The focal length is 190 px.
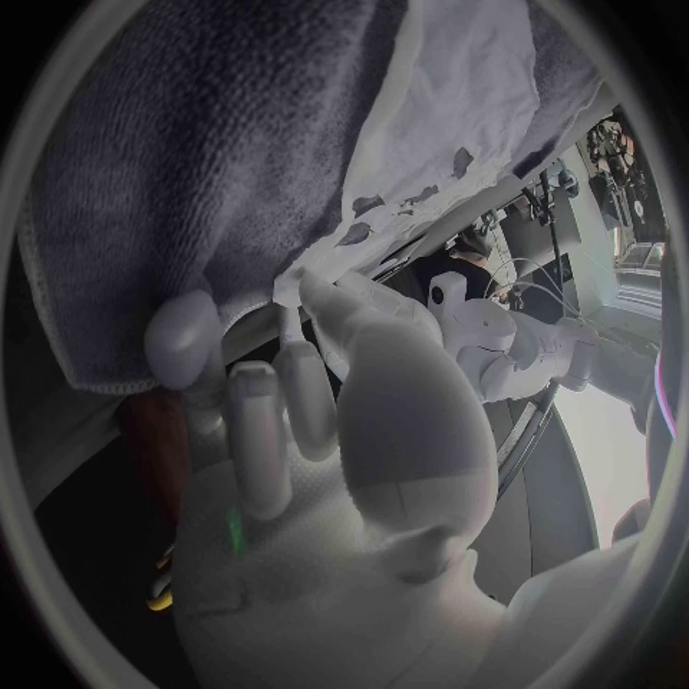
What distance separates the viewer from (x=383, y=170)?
0.250ft

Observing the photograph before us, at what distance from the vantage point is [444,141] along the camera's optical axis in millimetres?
70

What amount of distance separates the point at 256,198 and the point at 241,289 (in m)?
0.061

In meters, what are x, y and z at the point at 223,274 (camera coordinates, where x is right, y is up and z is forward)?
(-0.054, 0.026, 0.079)

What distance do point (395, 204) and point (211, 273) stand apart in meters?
0.120

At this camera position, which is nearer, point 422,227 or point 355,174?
point 355,174

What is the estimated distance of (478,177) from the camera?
13.2cm

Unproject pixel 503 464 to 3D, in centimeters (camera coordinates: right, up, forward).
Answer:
(64.3, -37.8, 54.0)

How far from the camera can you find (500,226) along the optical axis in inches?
35.33

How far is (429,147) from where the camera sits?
0.071 meters

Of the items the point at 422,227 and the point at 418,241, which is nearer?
the point at 422,227

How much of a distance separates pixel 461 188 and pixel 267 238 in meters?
0.189

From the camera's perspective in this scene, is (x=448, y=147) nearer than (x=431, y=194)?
Yes

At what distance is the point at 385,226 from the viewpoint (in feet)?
0.500

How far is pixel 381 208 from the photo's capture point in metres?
0.115

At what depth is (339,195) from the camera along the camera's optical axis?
80mm

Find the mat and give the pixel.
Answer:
[188, 160]

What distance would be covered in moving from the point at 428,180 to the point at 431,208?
0.073 metres
